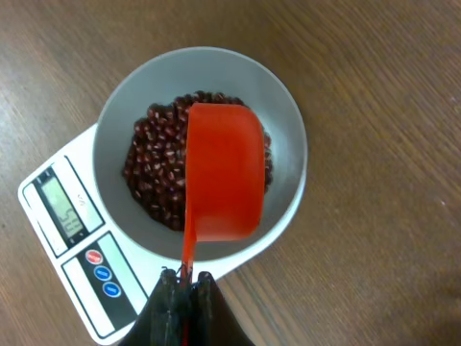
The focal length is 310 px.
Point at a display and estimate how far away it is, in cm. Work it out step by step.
Pixel: (65, 214)
Endpoints: (47, 180), (75, 233)
Apparent size = sqrt((75 - 47)^2 + (233 - 180)^2) = 60 px
Actual size ≈ 5.1 cm
Depth = focal length * actual size / apparent size = 310 * 5.1 / 60 = 26.4 cm
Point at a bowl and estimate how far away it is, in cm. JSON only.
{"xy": [208, 68], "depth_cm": 18.9}
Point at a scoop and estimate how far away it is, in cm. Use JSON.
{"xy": [226, 160], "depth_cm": 10.5}
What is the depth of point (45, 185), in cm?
26.1
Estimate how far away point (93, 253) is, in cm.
24.7
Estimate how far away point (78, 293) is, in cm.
24.9
